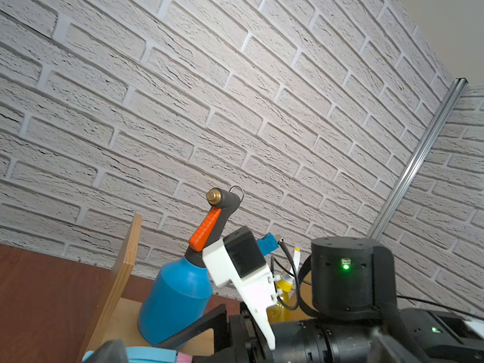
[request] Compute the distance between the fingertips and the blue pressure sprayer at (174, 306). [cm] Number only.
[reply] 32.2
